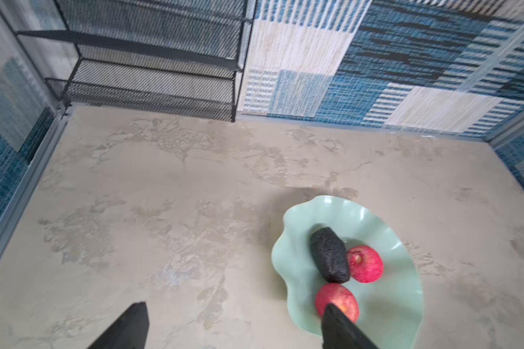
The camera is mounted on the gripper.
To push the dark pebbled pear-shaped avocado toward the gripper, which side of it should your hand go on, left or right, as seen from the camera?
Right

From the camera's view, to which side is the dark pebbled pear-shaped avocado displaced from the gripper, left or right?
Right

